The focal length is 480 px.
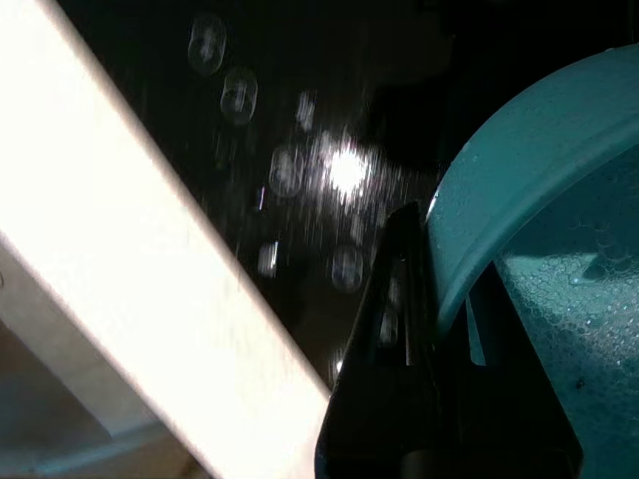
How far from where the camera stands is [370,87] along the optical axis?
0.18 m

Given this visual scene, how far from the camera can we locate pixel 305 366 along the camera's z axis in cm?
22.6

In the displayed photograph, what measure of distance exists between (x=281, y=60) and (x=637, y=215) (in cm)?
13.7

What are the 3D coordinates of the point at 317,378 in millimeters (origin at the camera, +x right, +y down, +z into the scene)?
(0, 65, 227)

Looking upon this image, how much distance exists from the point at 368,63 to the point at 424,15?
25 millimetres

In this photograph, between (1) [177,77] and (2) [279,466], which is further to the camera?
(2) [279,466]

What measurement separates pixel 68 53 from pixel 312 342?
148mm

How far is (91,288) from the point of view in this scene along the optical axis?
0.749 feet

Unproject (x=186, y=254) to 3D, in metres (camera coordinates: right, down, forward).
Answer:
(-0.054, 0.007, 0.210)

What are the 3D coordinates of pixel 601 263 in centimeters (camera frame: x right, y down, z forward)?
(9.9, 0.8, 15.9)

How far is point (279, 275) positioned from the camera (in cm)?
21.3

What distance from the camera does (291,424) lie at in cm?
23.9

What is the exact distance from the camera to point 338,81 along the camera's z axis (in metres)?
0.18

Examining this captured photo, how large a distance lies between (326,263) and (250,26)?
9.6 centimetres

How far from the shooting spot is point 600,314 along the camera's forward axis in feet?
0.54

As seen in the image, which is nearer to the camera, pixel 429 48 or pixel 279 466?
pixel 429 48

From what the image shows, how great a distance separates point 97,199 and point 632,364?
0.22 meters

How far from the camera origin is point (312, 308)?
0.22 meters

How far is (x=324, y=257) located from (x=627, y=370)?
0.12 meters

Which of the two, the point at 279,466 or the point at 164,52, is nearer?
the point at 164,52

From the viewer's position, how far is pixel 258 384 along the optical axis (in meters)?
0.23
